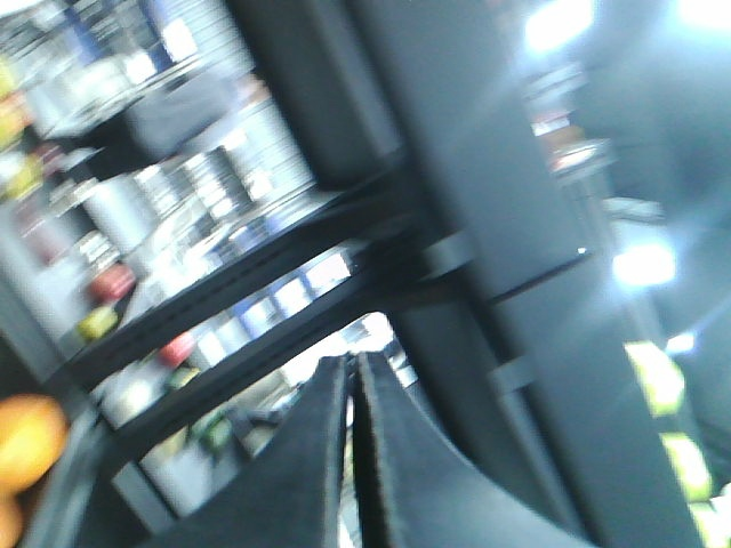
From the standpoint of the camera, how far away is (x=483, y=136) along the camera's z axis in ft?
1.532

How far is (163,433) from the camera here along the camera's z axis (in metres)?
0.853

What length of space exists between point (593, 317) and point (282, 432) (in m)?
0.494

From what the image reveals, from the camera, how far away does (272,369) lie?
878mm

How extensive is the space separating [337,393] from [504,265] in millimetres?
422

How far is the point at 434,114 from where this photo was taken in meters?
0.460

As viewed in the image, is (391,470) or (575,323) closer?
(391,470)

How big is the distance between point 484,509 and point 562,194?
0.467 m

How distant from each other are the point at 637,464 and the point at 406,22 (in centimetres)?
47.8

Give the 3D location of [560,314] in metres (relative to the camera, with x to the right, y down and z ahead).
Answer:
(0.188, 0.058, 0.512)

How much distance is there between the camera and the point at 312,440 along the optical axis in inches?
3.18

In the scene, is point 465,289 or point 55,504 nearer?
point 465,289

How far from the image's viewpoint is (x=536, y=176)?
480 mm

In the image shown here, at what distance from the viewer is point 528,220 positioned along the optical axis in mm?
488

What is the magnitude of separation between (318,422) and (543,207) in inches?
17.36

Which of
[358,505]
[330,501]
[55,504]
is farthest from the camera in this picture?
[55,504]

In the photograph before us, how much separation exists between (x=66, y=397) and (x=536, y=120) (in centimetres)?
72.6

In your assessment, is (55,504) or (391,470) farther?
(55,504)

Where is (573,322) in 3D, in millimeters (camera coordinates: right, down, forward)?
(203, 65, 517)

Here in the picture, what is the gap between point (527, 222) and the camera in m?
0.489

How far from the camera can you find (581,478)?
564 millimetres

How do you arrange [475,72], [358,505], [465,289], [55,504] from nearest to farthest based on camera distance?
[358,505]
[475,72]
[465,289]
[55,504]

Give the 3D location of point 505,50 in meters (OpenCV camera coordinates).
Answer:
(0.124, -0.160, 0.456)
